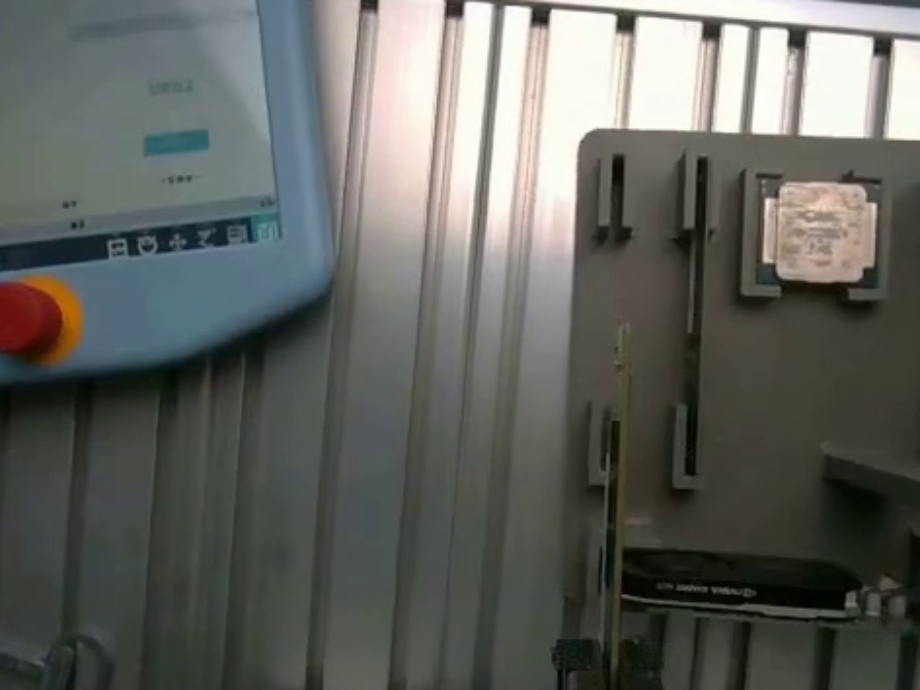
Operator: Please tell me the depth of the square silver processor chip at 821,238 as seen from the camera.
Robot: Approximately 33.5 centimeters.
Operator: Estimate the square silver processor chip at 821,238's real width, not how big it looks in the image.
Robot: Probably around 4.8 centimeters.
